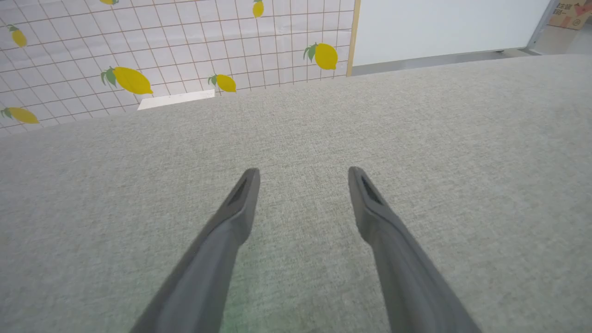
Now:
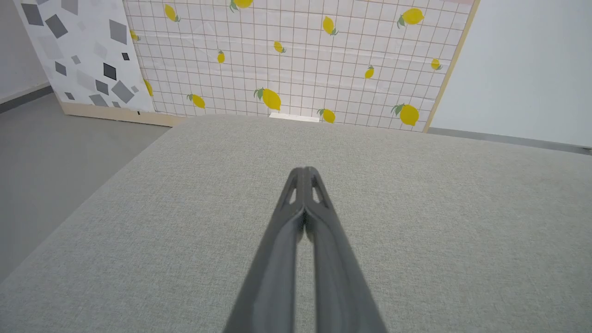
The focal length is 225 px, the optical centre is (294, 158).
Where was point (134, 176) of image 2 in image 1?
out of view
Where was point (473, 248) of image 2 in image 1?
out of view
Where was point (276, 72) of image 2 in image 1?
[120, 38]
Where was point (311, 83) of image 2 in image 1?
[181, 41]
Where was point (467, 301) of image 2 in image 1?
out of view
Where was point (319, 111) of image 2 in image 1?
[210, 79]
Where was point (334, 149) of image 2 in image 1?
[153, 183]
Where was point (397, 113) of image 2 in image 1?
[311, 57]
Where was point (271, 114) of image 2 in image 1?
[141, 103]
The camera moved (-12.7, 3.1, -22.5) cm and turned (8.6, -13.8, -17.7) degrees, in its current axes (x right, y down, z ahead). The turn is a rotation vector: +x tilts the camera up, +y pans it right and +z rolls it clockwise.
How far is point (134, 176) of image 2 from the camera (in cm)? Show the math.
Same point in image 1: out of view, so can't triangulate
Estimated depth ≈ 32.7 cm
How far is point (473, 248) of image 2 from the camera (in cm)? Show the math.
Same point in image 1: out of view, so can't triangulate
Estimated depth ≈ 23.9 cm
